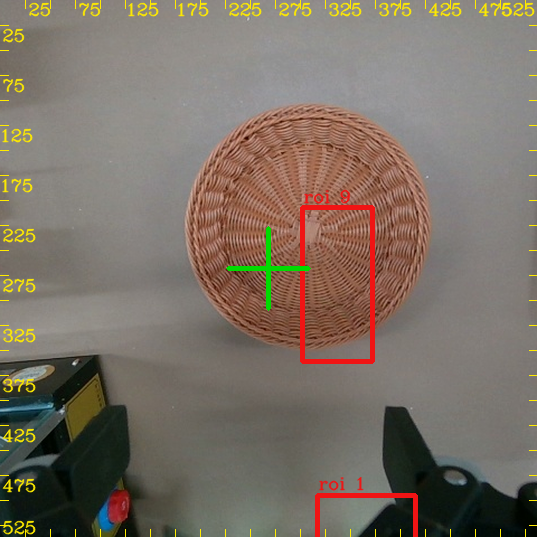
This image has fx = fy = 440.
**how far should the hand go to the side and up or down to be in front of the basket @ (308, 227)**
right by 3.6 centimetres; up by 4.5 centimetres

